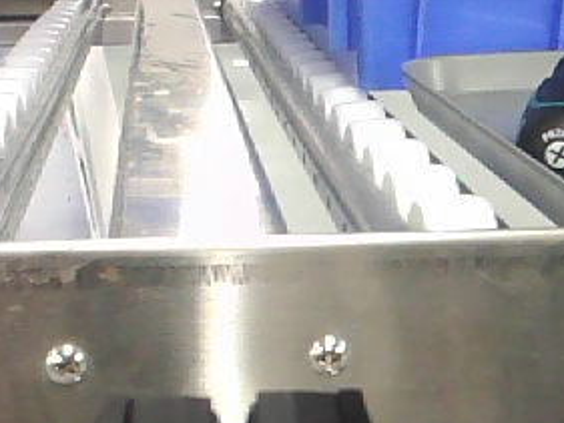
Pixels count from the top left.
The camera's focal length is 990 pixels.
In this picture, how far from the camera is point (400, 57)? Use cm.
about 46.0 cm
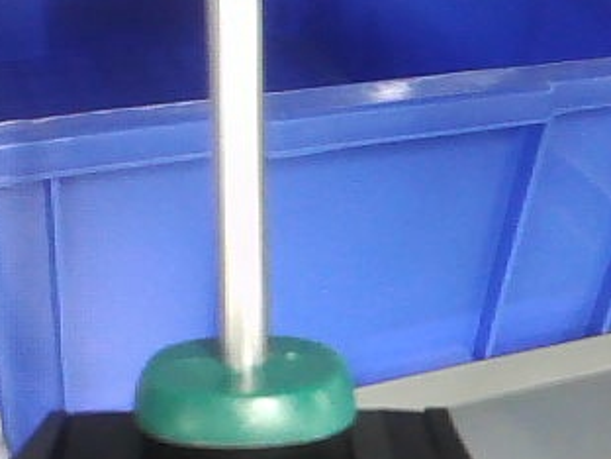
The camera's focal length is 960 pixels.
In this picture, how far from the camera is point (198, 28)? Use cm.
about 81.4 cm
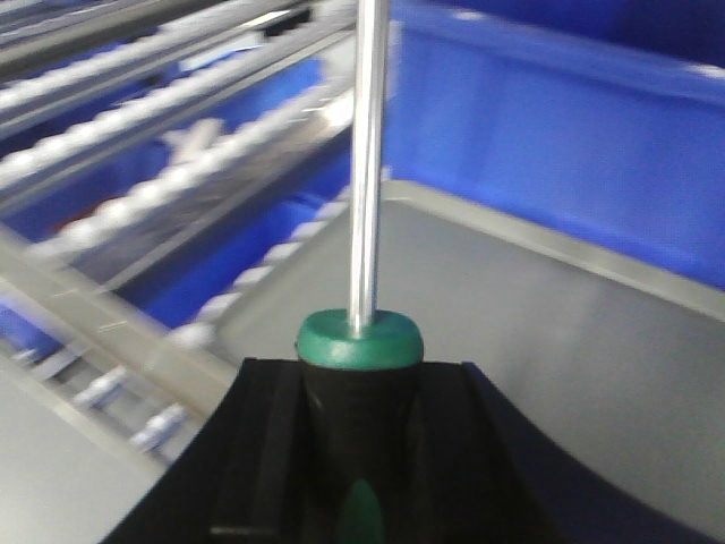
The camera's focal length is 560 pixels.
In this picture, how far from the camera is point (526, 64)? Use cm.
about 40.5 cm
